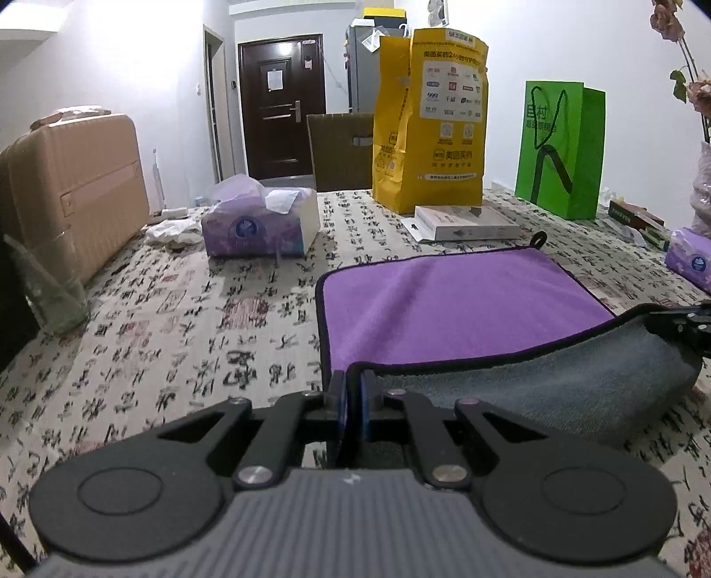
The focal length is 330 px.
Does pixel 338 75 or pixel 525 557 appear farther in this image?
pixel 338 75

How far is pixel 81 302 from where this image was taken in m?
0.283

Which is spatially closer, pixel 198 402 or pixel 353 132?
pixel 198 402

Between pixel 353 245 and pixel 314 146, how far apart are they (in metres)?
0.851

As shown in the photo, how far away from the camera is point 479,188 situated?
1.803 feet

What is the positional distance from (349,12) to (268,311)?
491.5 cm

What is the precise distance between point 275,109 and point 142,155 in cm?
237.7

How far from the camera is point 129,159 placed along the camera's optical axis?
1.515ft

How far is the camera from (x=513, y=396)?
0.573 ft

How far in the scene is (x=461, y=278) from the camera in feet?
1.071

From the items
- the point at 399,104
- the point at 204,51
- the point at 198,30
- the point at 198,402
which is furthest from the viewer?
the point at 204,51

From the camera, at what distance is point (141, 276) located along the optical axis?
371 millimetres

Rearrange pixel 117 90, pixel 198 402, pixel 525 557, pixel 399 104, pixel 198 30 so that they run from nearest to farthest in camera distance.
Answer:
pixel 525 557 → pixel 198 402 → pixel 399 104 → pixel 117 90 → pixel 198 30

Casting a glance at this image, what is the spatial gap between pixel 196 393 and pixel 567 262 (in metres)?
0.436

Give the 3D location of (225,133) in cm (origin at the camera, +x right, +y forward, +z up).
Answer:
(-159.0, 356.1, 202.3)

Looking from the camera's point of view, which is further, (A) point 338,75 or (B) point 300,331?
(A) point 338,75

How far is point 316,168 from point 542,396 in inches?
44.57

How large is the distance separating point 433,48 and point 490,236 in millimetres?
295

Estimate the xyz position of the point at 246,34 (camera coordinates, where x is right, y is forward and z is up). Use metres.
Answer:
(-1.479, 3.354, 3.612)

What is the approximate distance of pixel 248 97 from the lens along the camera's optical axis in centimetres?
386.6

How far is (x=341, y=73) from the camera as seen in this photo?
378.9 centimetres

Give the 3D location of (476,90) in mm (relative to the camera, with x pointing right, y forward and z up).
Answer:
(193, 425, 322)

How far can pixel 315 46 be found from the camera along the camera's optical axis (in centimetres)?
360.4
